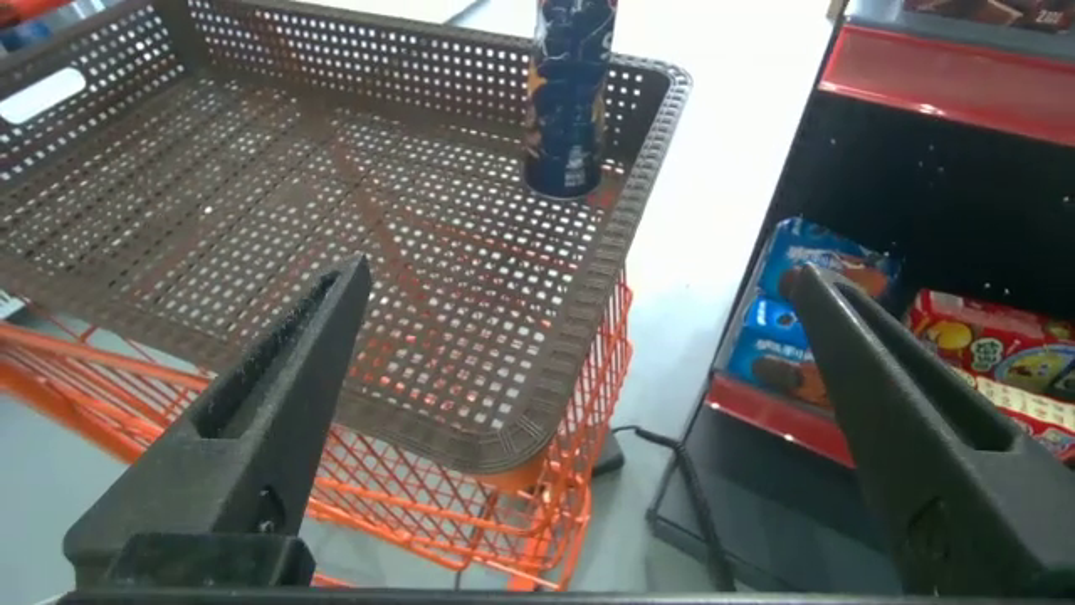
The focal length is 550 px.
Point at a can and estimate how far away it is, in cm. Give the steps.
Position in the image: (550, 157)
Edge pixels: (528, 93), (603, 100)
Size in pixels = √((603 − 528)² + (100 − 93)²) = 75 px
Real size ≈ 5.0 cm
Depth = focal length × real size / size in pixels = 550 × 5.0 / 75 = 36.7 cm
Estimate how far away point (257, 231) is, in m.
0.427
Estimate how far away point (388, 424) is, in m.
0.235
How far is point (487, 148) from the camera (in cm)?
48.6
